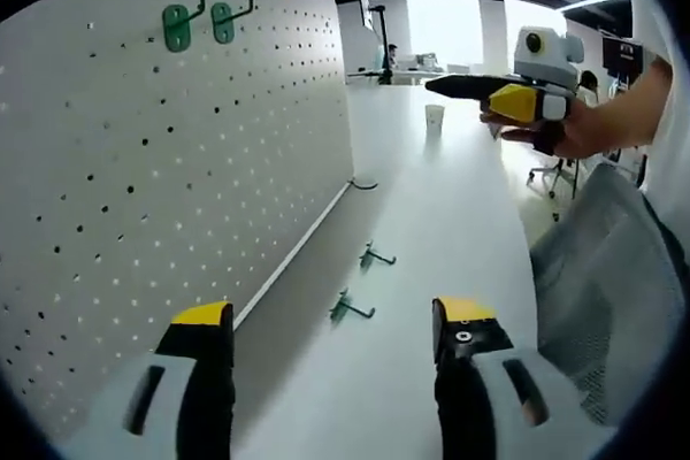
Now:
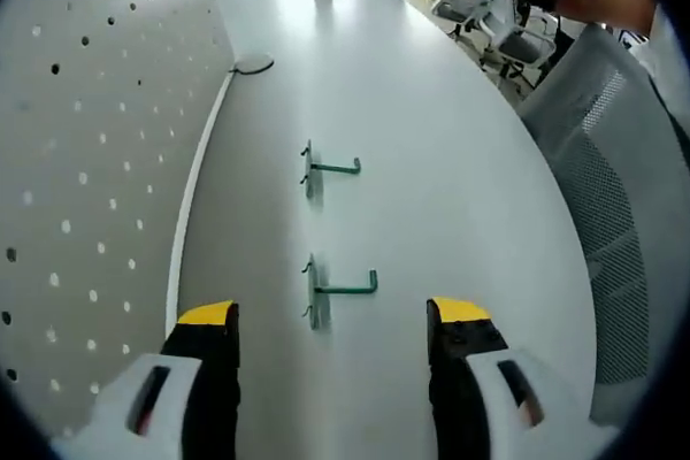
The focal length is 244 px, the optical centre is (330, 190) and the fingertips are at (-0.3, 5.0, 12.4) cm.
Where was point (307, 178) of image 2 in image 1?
[364, 257]
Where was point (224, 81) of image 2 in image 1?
[342, 188]
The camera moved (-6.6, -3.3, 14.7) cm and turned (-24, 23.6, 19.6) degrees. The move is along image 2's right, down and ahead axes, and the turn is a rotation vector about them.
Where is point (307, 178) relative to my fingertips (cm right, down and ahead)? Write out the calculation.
Same point in image 1: (364, 257)
Lens distortion: too large to triangulate
Depth ≈ 17.0 cm
Right of the camera = (x − centre x) × depth ÷ focal length = (307 − 330) × 17.0 ÷ 244 = -1.6 cm
Down from the camera = (y − centre y) × depth ÷ focal length = (178 − 190) × 17.0 ÷ 244 = -0.8 cm
From the fingertips = (right, down, depth) − fingertips = (-1.6, -0.8, 17.0) − (-0.3, 5.0, 12.4) = (-1.3, -5.8, 4.6) cm
Between the fingers? no
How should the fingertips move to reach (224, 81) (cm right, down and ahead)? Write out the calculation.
Same point in image 1: (342, 188)
Lens distortion: too large to triangulate
Depth ≈ 26.2 cm
Right of the camera ≈ -13.2 cm
Down from the camera ≈ -13.7 cm
From the fingertips = (right, down, depth) − fingertips = (-13.2, -13.7, 26.2) − (-0.3, 5.0, 12.4) = (-12.9, -18.7, 13.8) cm
Between the fingers? no
